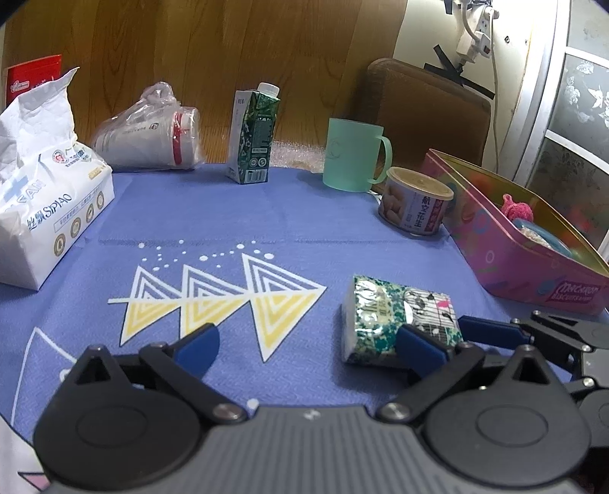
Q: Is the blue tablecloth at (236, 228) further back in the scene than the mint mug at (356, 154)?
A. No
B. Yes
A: A
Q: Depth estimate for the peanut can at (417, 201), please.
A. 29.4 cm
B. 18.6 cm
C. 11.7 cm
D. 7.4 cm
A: A
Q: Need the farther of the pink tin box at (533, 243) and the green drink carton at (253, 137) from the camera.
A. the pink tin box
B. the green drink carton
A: B
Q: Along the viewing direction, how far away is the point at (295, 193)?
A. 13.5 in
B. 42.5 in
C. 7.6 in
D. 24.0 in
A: A
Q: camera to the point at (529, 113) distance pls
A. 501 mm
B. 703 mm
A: A
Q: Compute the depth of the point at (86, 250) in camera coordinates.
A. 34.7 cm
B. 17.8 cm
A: B
